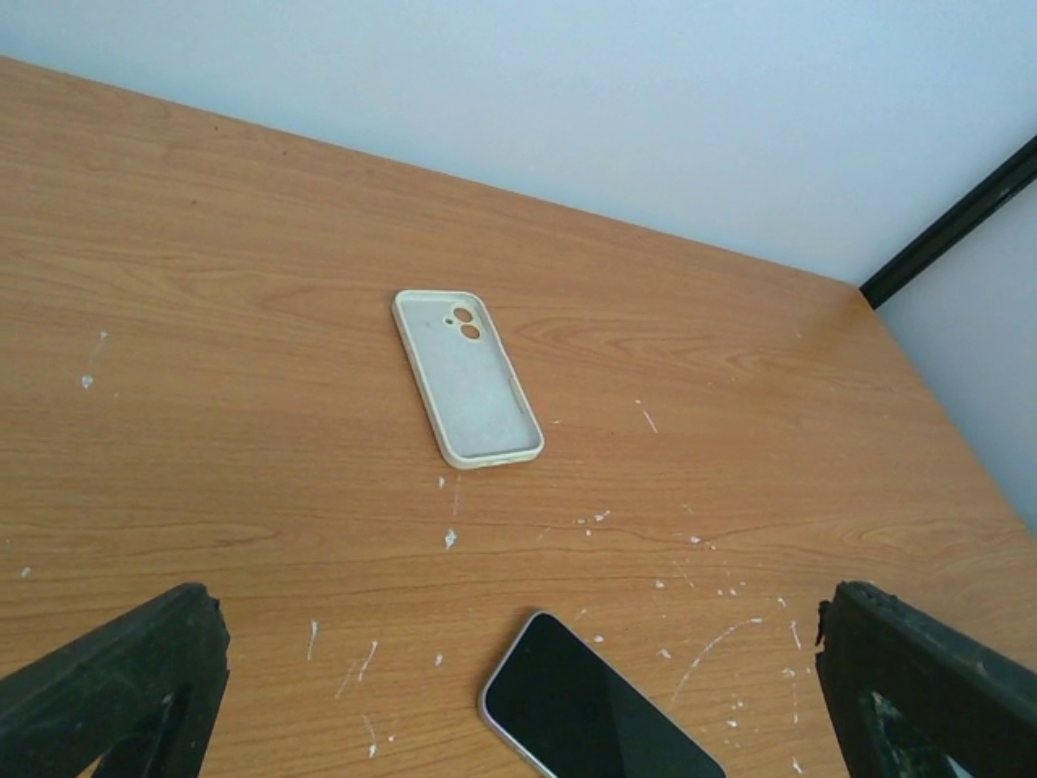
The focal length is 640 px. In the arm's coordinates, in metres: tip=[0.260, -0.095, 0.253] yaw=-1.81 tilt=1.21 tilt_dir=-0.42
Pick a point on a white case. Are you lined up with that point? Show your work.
White case: pixel (467, 376)
Going straight down, the gripper lands: below the image
Error right in the image ≈ 0.070 m
Error up in the image ≈ 0.280 m
Image right, in the arm's axes = (cos(yaw), sin(yaw)) = (cos(-1.81), sin(-1.81)) = (-0.237, -0.972)
Image up, in the arm's axes = (-sin(yaw), cos(yaw)) = (0.972, -0.237)
Move = error right × image right + error up × image up = 0.070 × (-0.237, -0.972) + 0.280 × (0.972, -0.237) = (0.256, -0.134) m
Goal = tip + move = (0.260, -0.095) + (0.256, -0.134) = (0.516, -0.229) m
Length of the move = √(0.256² + (-0.134)²) = 0.289 m
Lined up (within 0.02 m)? 0.289 ≥ 0.02, so no
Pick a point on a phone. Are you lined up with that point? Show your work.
Phone: pixel (592, 713)
Going straight down, the gripper lands: below the image
Error right in the image ≈ 0.158 m
Error up in the image ≈ 0.065 m
Image right, in the arm's axes = (cos(yaw), sin(yaw)) = (cos(-1.81), sin(-1.81)) = (-0.237, -0.972)
Image up, in the arm's axes = (-sin(yaw), cos(yaw)) = (0.972, -0.237)
Move = error right × image right + error up × image up = 0.158 × (-0.237, -0.972) + 0.065 × (0.972, -0.237) = (0.026, -0.169) m
Goal = tip + move = (0.260, -0.095) + (0.026, -0.169) = (0.286, -0.264) m
Length of the move = √(0.026² + (-0.169)²) = 0.171 m
Lined up (within 0.02 m)? 0.171 ≥ 0.02, so no
